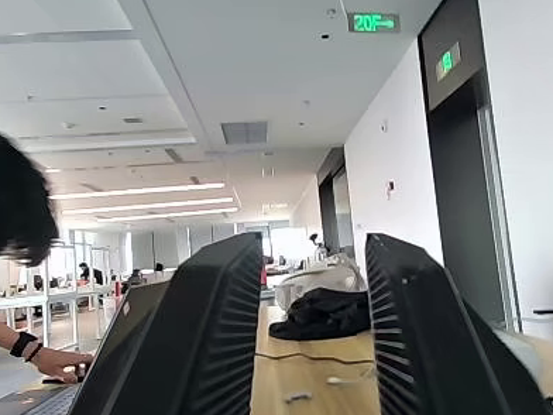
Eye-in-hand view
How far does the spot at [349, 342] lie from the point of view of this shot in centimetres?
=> 103.0 cm
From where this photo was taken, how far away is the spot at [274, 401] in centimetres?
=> 68.3 cm
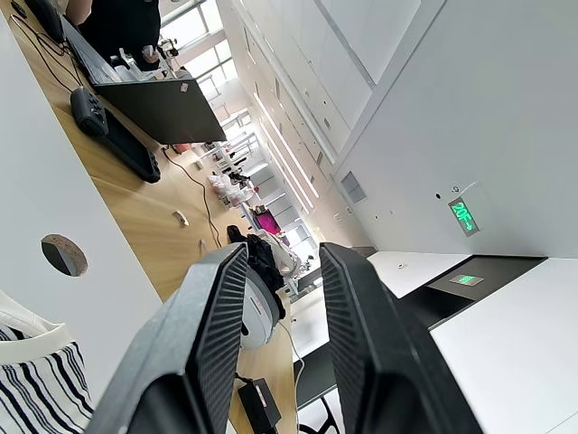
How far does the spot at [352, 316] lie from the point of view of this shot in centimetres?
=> 6.4 cm
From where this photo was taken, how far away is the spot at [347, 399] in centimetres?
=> 6.7 cm
